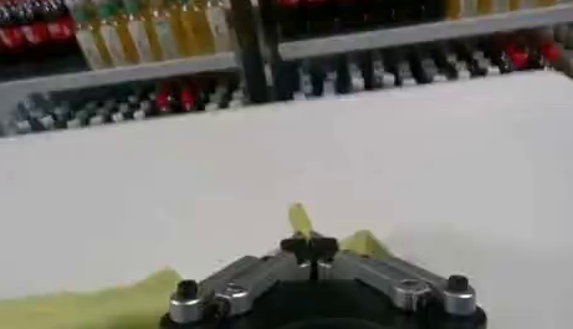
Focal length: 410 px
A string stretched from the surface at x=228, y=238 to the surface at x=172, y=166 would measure sixteen centimetres.
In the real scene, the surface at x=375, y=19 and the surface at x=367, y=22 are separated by two centimetres, point to point.
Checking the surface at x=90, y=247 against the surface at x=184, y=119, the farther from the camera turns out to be the surface at x=184, y=119.
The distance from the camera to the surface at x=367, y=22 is one hundred four centimetres.
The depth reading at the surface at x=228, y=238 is thirty-eight centimetres.
